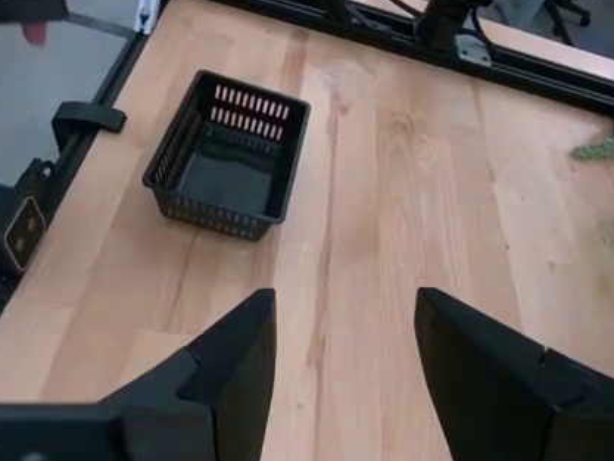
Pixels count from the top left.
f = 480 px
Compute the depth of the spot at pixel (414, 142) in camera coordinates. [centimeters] 55.2
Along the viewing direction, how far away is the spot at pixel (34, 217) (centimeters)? 33.6
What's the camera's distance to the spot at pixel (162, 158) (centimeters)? 38.8
